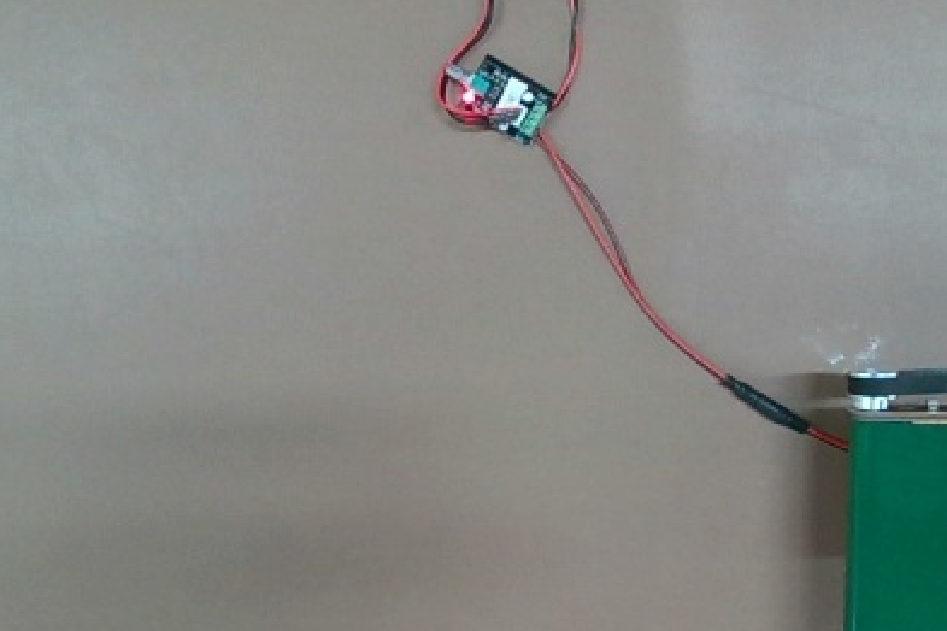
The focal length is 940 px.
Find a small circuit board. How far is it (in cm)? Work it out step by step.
Pixel: (509, 95)
Opposite edges: (472, 80), (543, 121)
Size in pixels = √((543 − 472)² + (121 − 80)²) = 82 px
Real size ≈ 4.9 cm
Depth = focal length × real size / size in pixels = 940 × 4.9 / 82 = 56.2 cm
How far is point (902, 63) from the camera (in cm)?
55.2
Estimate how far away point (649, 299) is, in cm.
58.0
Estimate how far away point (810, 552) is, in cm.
59.6
